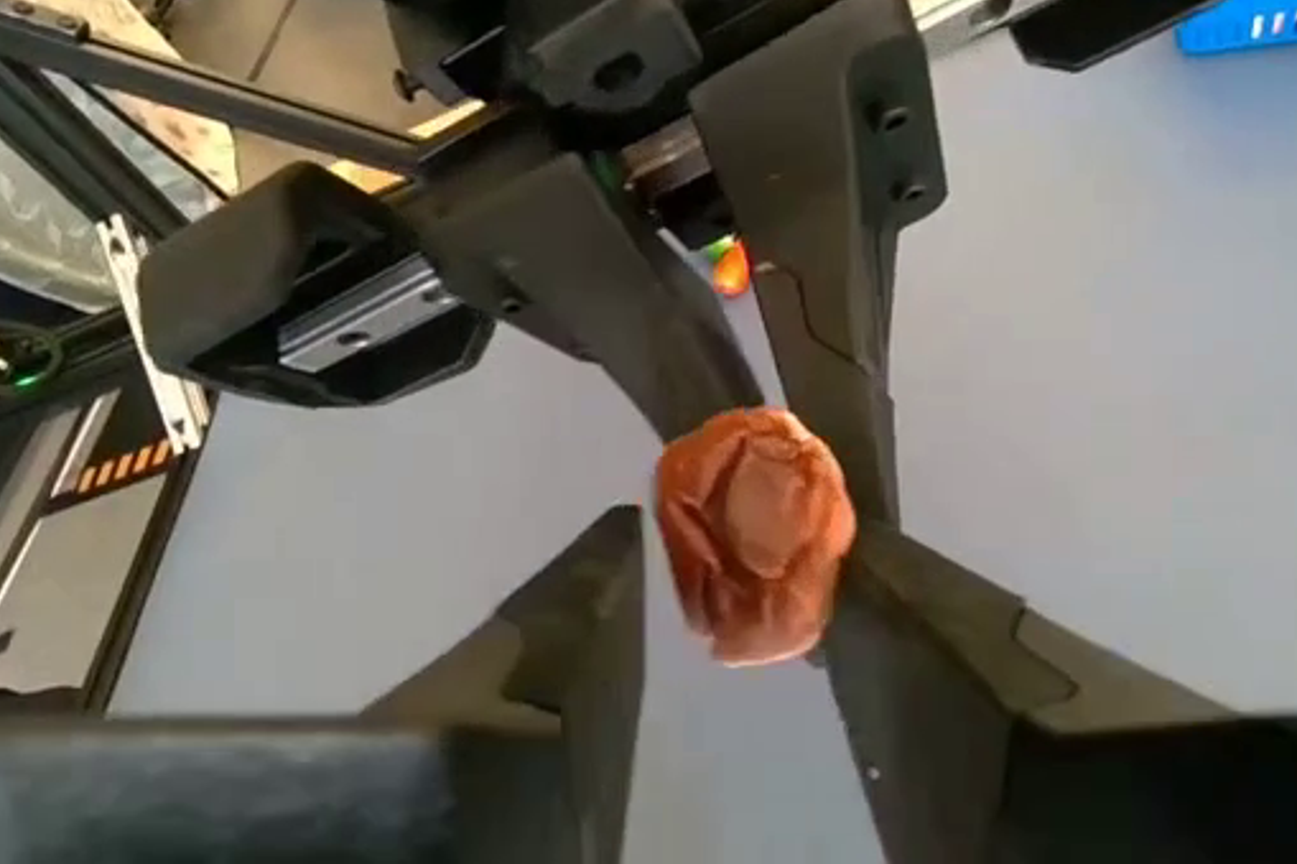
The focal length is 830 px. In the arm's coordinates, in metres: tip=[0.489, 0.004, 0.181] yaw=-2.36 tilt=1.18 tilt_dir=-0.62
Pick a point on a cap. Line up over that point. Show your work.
Cap: pixel (755, 531)
Spot straight below the gripper: (722, 545)
Offset right in the picture ≈ 0.008 m
Offset up in the picture ≈ -0.009 m
Picture right, in the arm's axes = (cos(yaw), sin(yaw)) = (cos(-2.36), sin(-2.36)) = (-0.710, -0.704)
Picture up, in the arm's axes = (-sin(yaw), cos(yaw)) = (0.704, -0.710)
Move = offset right × picture right + offset up × picture up = 0.008 × (-0.710, -0.704) + (-0.009) × (0.704, -0.710) = (-0.012, 0.001) m
Target = tip + move = (0.489, 0.004) + (-0.012, 0.001) = (0.477, 0.005) m
Distance to move = √((-0.012)² + 0.001²) = 0.012 m
Lined up to begin with (within 0.02 m)? 0.012 < 0.02, so yes
